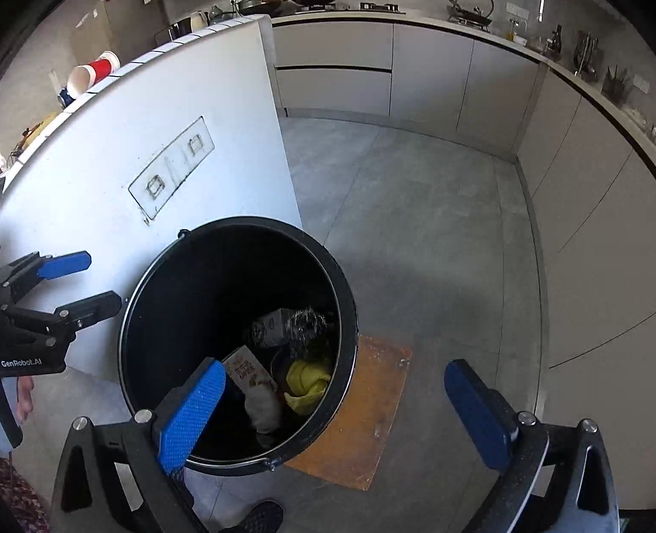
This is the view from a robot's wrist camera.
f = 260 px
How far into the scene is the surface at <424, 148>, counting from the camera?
1393 mm

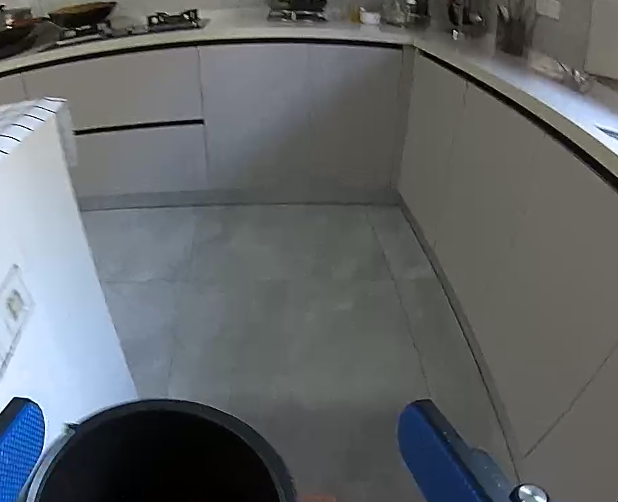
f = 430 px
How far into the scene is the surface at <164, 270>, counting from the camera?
1528 mm

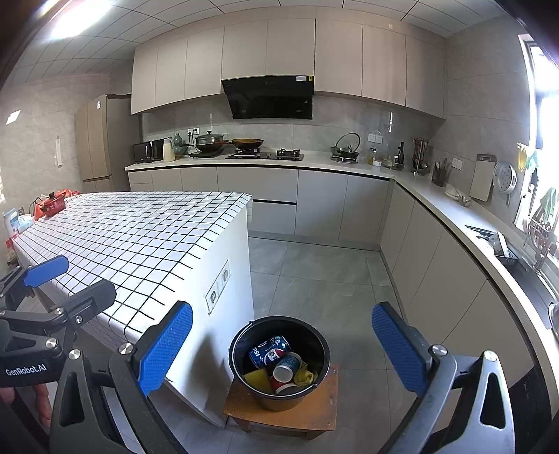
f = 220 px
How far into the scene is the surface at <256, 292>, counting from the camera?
1545 mm

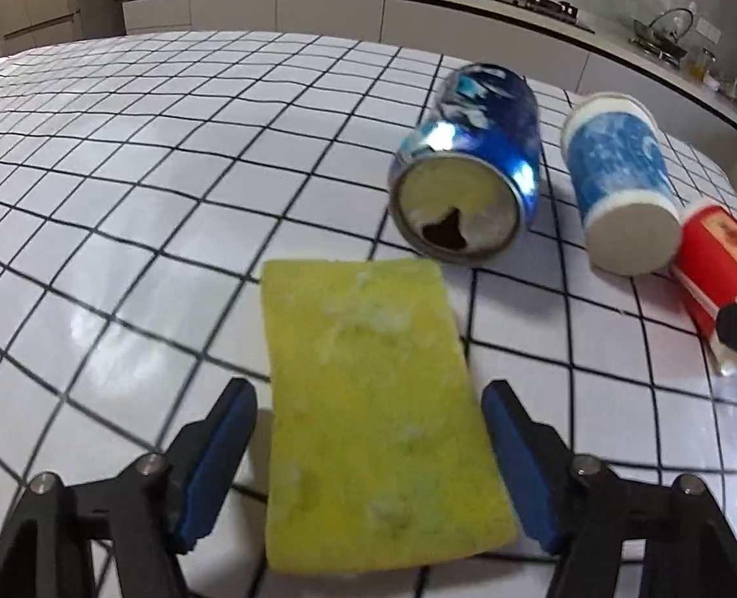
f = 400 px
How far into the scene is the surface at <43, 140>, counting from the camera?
218 mm

